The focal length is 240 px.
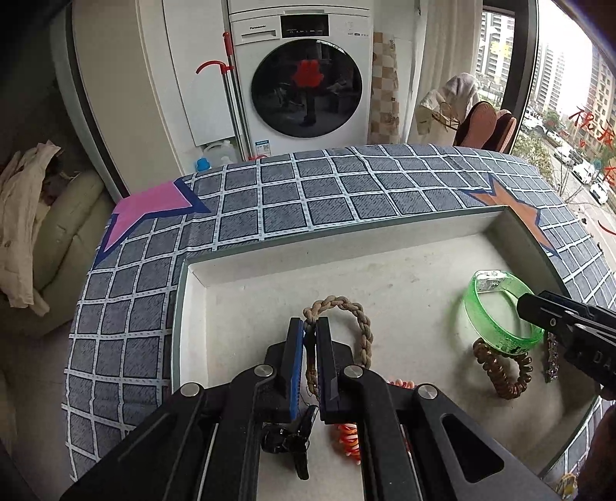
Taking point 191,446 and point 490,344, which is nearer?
point 191,446

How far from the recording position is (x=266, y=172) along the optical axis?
0.260 metres

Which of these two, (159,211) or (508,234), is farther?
(159,211)

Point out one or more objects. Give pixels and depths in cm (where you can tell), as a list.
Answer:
- shallow beige tray (246, 278): 16.9 cm
- brown coil hair tie (504, 378)
- pink star (150, 208): 24.5 cm
- grey checked cloth (308, 193): 23.6 cm
- black clip (289, 439): 9.4 cm
- tan braided bracelet (362, 328)

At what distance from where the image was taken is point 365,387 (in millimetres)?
64

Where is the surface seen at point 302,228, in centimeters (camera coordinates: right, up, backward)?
(-0.7, 3.0, -20.6)

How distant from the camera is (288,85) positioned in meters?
0.802

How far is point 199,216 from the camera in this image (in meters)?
0.226

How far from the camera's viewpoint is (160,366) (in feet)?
0.442

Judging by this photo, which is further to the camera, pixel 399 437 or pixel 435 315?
pixel 435 315

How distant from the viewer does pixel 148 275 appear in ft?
0.604

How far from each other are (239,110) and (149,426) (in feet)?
3.172

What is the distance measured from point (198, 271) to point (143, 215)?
170mm

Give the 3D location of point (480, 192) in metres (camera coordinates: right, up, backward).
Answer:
(0.215, 0.090, -0.236)

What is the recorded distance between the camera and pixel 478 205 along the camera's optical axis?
21.9 centimetres

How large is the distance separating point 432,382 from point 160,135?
3.001ft

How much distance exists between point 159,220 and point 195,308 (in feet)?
0.495

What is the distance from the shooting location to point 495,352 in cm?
10.7
